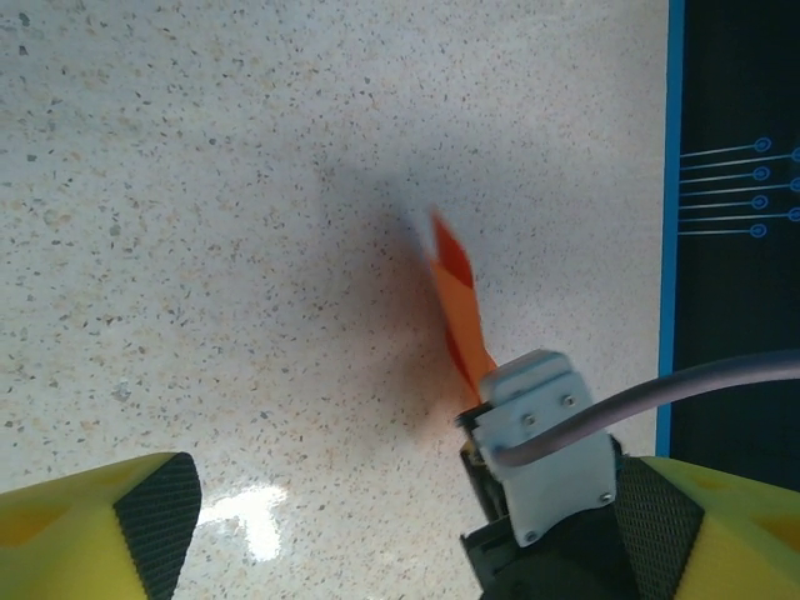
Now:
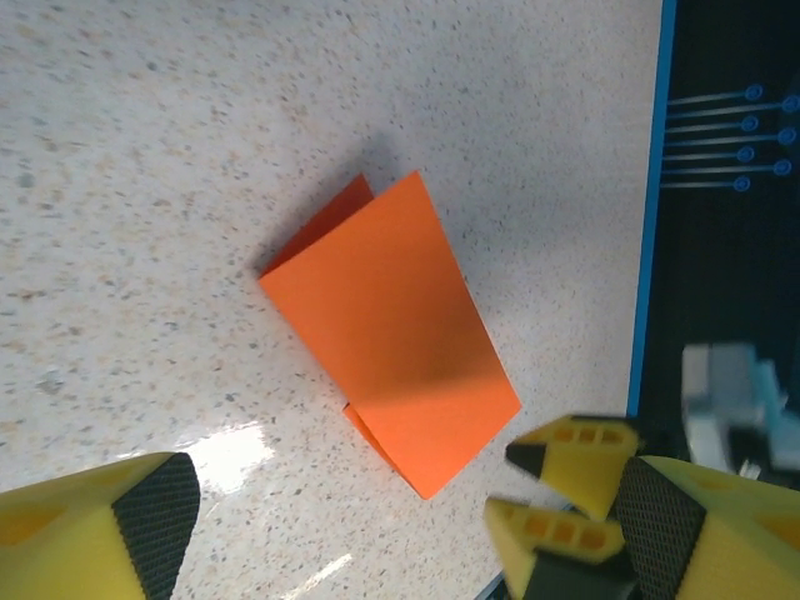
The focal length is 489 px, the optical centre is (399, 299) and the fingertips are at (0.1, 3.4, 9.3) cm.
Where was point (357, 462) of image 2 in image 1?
[376, 484]
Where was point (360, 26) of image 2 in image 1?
[381, 102]
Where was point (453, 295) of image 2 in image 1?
[467, 332]
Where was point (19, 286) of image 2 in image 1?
[104, 312]
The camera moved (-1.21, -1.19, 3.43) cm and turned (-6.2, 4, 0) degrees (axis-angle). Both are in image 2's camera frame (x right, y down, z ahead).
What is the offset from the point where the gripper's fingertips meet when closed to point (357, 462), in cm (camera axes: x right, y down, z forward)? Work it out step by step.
In image 1: (376, 484)
Lens distortion: small
Corrected for the turn = (376, 484) rotated by (6.2, -4, 0) degrees = (343, 427)
Parallax in y = 427 - 462 = -35 px
Pixels from centre = 427 - 299 = 128 px
Depth = (focal length · move down - pixels from centre · move ahead) / parallax = (489 · (-1.19) - 128 · 3.43) / (-35) = (-581.91 - 439.04) / (-35) = -1020.95 / (-35) = 29.2 cm
Right of the camera = (x - centre x) · depth / focal length = (357 - 399) · 29.2 / 489 = -2.5 cm
Down from the camera = (y - centre y) · depth / focal length = (462 - 299) · 29.2 / 489 = 9.7 cm
Offset = (right, down, depth) - fingertips = (-2.5, 9.7, 29.2) - (0.1, 3.4, 9.3) = (-2.6, 6.3, 19.9) cm
Between the fingers? no
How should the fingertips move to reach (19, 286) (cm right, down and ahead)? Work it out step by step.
In image 1: (104, 312)
Lens distortion: small
Corrected for the turn = (104, 312) rotated by (6.2, -4, 0) degrees = (54, 258)
Parallax in x = 54 - 19 = 35 px
Pixels from centre = 54 - 399 = -345 px
Depth = (focal length · move right - pixels from centre · move ahead) / parallax = (489 · (-1.21) - (-345) · 3.43) / 35 = (-591.69 - (-1183.35)) / 35 = 591.66 / 35 = 16.9 cm
Right of the camera ≈ -13.4 cm
Down from the camera ≈ -0.4 cm
Offset = (right, down, depth) - fingertips = (-13.4, -0.4, 16.9) - (0.1, 3.4, 9.3) = (-13.5, -3.8, 7.6) cm
Between the fingers? no
